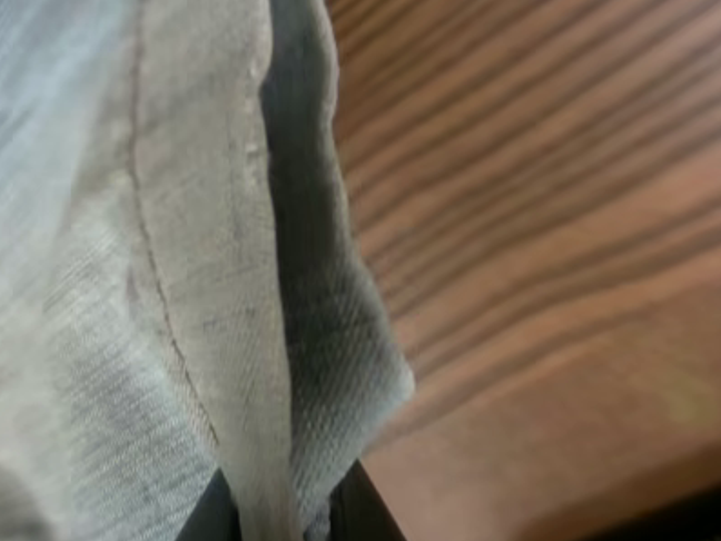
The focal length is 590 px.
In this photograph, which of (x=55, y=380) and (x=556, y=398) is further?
(x=556, y=398)

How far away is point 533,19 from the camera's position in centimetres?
14.9

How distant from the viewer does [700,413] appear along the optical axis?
0.21 metres

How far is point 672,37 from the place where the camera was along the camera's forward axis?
0.15 metres

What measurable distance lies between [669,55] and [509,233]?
0.06 metres

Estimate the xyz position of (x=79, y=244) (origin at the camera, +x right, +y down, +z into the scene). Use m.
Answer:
(-0.082, -0.008, 0.164)

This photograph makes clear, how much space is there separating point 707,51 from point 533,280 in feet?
0.24

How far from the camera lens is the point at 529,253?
7.12 inches

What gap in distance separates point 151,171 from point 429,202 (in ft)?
0.26

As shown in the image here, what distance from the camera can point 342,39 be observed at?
150 mm

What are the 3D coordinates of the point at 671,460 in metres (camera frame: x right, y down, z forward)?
(0.109, 0.067, 0.221)

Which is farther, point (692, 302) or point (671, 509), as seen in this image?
point (671, 509)

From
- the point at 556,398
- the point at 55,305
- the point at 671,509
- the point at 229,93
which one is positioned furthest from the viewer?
the point at 671,509

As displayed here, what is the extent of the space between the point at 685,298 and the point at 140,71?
0.559ft

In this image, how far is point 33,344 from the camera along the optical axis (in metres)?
0.18

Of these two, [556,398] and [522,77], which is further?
[556,398]

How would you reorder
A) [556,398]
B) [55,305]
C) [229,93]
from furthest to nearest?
[556,398] → [55,305] → [229,93]

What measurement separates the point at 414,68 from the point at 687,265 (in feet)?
0.33

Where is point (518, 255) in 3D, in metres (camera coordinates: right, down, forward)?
(0.046, -0.005, 0.181)

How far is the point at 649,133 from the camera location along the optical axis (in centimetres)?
16.3

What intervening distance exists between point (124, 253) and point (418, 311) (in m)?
0.09

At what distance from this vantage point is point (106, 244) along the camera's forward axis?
16.1 cm

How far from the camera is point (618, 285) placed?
0.610 feet
